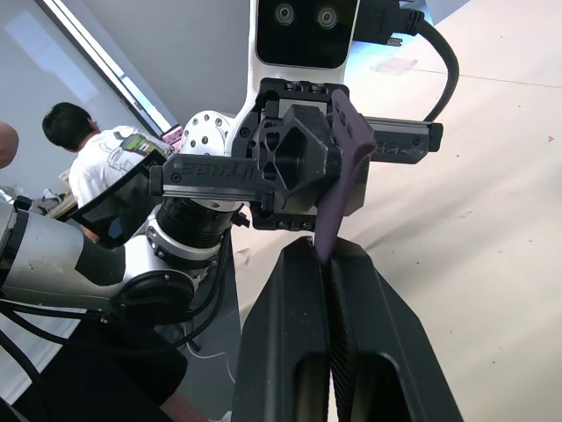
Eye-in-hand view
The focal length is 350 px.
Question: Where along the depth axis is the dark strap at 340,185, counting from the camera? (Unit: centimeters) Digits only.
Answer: 7.6

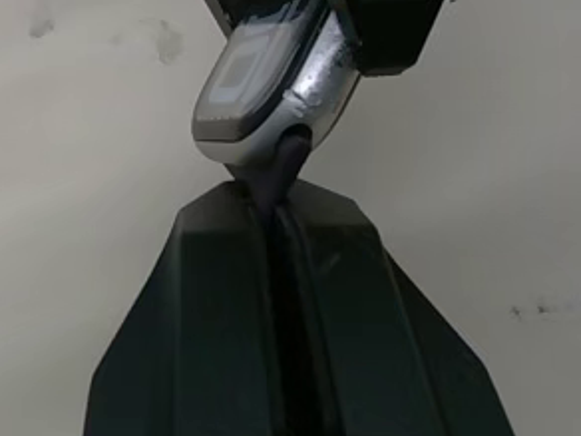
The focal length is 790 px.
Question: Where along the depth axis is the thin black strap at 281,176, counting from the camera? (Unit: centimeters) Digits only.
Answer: 8.5

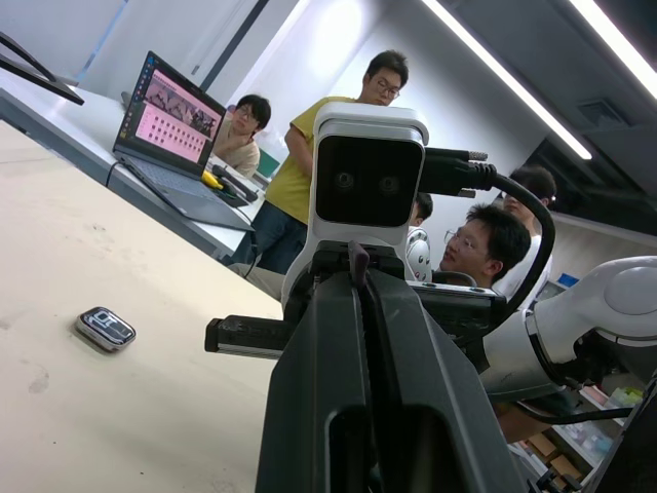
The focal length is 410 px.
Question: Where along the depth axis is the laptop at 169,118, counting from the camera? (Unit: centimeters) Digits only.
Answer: 94.4

